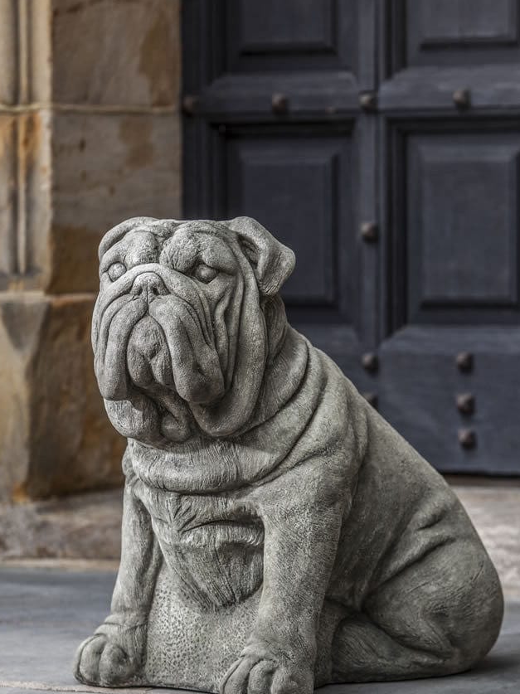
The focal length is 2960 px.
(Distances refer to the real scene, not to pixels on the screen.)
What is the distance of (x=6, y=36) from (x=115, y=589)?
3222 mm

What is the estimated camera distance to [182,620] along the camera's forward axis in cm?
658

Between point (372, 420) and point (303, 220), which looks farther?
point (303, 220)

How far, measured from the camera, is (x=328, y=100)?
9.75 meters

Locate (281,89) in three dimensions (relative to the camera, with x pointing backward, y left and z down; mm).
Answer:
(-9846, -72, -856)

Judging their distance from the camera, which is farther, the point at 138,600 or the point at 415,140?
the point at 415,140

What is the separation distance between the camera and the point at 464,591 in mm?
6709

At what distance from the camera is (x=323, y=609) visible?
259 inches

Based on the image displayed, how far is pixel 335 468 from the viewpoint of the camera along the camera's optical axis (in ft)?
20.8

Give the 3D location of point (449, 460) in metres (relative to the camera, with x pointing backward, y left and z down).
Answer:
(-9.60, -0.61, 0.37)

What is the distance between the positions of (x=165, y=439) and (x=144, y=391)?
0.17 m

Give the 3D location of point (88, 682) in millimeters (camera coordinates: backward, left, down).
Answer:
(-6638, 385, 754)

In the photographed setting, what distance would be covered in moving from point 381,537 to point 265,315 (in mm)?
602

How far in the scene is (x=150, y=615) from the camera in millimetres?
6662

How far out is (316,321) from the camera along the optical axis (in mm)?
9902

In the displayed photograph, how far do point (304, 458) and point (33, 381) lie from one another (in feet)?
10.6

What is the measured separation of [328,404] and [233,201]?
3.70m

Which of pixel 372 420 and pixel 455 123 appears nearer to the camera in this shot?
pixel 372 420

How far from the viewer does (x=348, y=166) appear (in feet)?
32.2

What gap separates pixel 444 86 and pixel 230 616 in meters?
3.40

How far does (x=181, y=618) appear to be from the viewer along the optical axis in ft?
21.6
